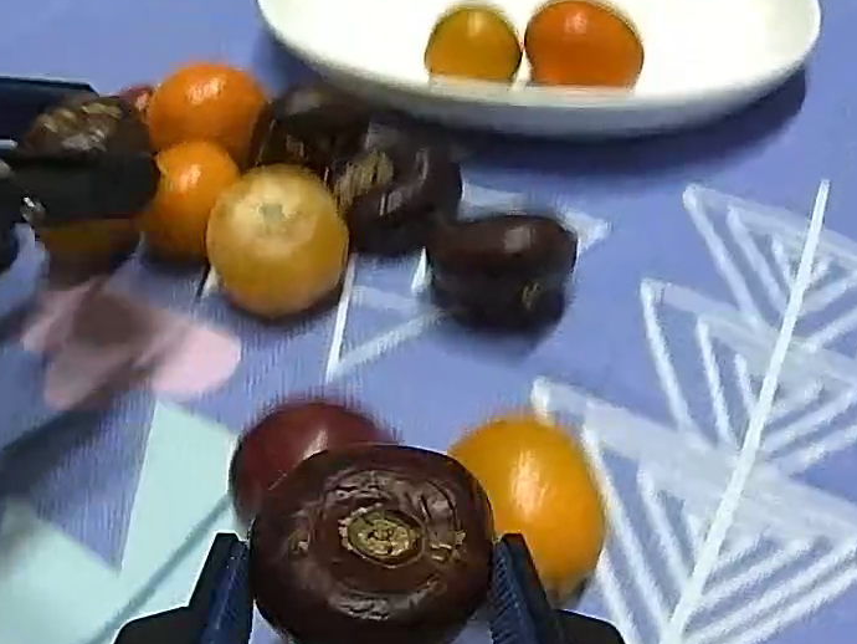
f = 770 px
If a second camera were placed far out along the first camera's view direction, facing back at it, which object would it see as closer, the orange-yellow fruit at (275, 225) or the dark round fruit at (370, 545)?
The orange-yellow fruit
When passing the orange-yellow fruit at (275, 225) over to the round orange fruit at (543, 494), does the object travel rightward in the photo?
Yes
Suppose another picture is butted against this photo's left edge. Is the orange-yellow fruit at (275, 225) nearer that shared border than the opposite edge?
Yes
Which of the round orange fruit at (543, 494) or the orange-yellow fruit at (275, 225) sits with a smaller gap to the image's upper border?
The orange-yellow fruit
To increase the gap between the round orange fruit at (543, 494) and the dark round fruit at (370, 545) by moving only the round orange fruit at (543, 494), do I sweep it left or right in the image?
Right
